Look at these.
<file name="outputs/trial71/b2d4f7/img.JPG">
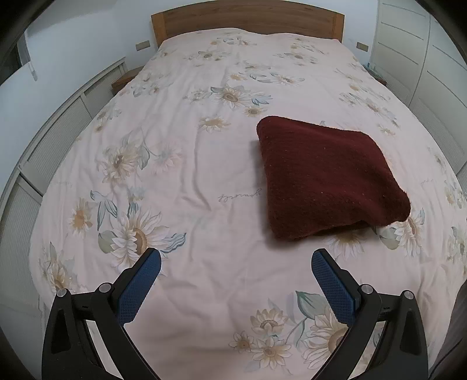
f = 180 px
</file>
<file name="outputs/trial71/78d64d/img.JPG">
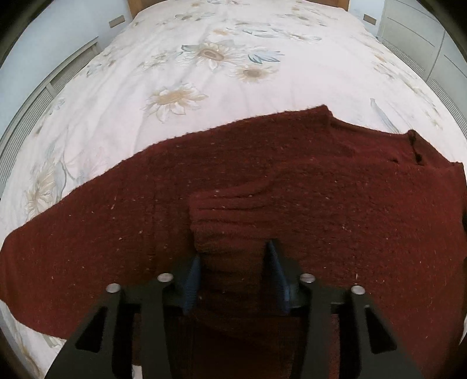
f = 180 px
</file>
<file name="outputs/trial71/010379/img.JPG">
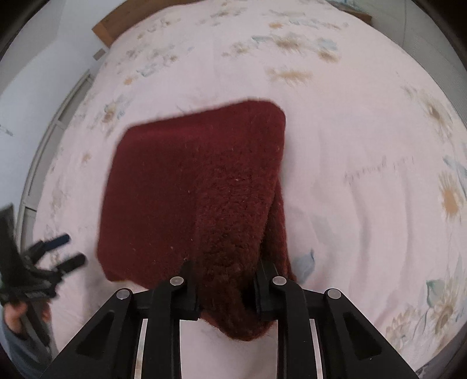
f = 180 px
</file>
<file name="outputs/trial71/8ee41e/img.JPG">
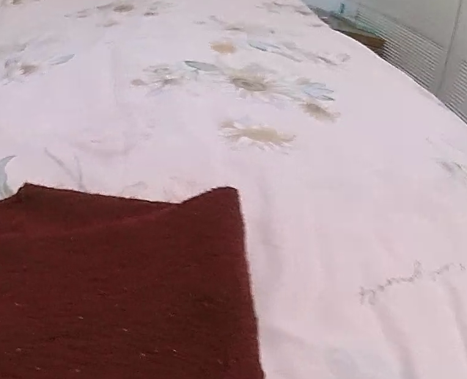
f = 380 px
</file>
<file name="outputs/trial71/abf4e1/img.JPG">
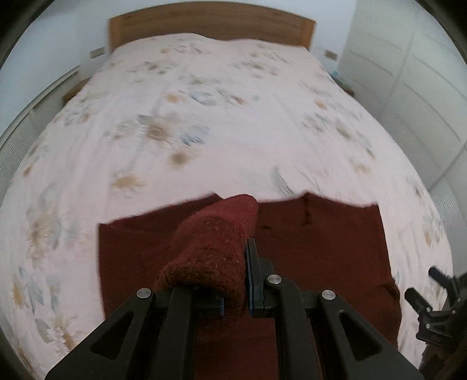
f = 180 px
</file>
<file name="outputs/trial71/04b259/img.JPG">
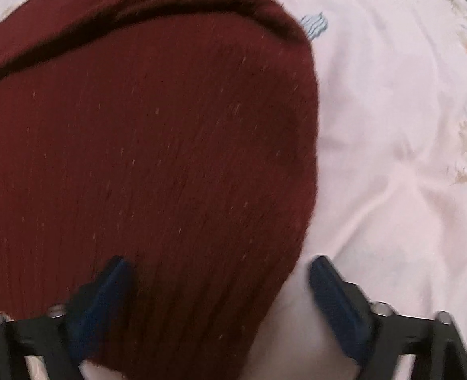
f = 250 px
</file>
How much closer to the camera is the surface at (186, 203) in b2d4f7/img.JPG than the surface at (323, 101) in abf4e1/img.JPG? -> 0.312 meters
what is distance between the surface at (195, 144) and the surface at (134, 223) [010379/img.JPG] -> 0.100 meters
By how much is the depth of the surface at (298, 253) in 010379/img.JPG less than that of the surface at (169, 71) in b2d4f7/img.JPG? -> 0.510 meters
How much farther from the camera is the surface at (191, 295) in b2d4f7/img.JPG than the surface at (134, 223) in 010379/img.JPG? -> 0.064 meters
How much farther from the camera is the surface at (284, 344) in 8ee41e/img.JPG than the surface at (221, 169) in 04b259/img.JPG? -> 0.099 meters
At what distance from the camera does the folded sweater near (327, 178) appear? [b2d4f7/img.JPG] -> 0.241 meters
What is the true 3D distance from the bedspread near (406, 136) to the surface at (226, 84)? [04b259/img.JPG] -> 0.128 meters
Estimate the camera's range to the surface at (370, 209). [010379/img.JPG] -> 0.167 meters
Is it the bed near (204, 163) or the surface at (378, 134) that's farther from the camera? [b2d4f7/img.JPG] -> the surface at (378, 134)
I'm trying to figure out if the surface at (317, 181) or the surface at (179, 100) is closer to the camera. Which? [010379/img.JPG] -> the surface at (317, 181)
